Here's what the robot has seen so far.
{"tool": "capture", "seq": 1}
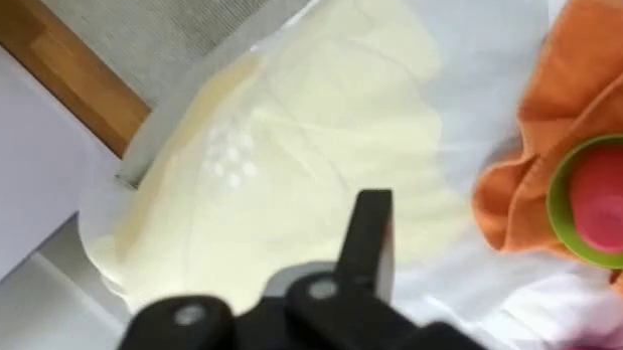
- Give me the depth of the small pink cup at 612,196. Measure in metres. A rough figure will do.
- Depth: 0.54 meters.
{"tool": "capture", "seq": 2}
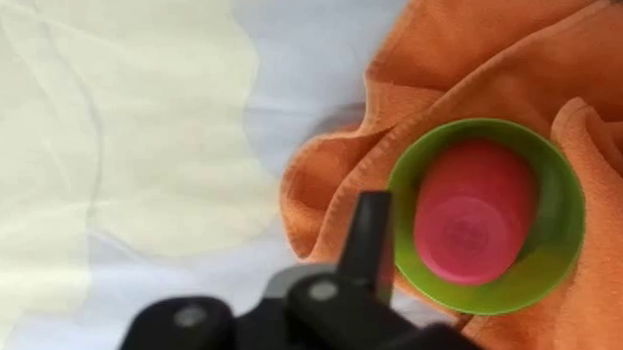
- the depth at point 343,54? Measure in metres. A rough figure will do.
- 0.46 meters, roughly.
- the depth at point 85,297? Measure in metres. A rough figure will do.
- Its depth is about 0.51 meters.
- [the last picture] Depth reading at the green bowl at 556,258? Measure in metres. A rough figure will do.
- Looks like 0.43 meters.
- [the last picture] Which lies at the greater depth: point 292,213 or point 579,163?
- Point 292,213 is the more distant one.
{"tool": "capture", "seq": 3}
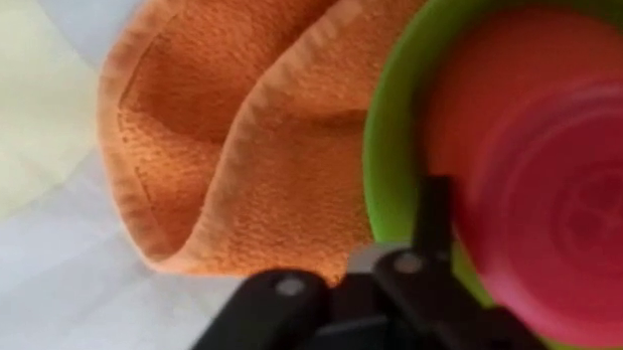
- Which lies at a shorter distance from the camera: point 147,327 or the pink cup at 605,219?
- Pretty sure it's the pink cup at 605,219.
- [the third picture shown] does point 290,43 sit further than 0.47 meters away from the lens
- no
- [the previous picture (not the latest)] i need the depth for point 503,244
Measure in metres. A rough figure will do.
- The camera is 0.38 meters from point 503,244.
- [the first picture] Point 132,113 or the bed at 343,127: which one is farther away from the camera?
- It would be point 132,113.
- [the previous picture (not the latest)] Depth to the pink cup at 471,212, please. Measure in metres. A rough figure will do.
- 0.39 meters or so.
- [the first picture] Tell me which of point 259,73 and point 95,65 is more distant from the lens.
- Point 95,65, I'd say.
